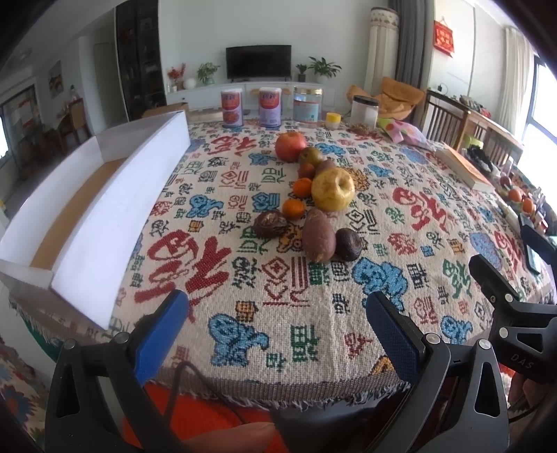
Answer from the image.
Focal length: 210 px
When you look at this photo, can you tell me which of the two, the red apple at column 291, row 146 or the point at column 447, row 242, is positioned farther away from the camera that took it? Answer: The red apple at column 291, row 146 is the more distant one.
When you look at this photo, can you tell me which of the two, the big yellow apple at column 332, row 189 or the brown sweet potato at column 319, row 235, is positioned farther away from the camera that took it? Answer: The big yellow apple is the more distant one.
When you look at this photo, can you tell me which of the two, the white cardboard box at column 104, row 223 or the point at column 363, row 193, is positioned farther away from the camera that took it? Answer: The point at column 363, row 193 is the more distant one.
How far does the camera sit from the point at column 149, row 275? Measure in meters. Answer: Its depth is about 0.23 meters.
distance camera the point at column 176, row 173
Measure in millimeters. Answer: The point at column 176, row 173 sits about 400 millimeters away.
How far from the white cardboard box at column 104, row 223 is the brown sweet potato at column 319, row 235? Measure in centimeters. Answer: About 25 centimeters.
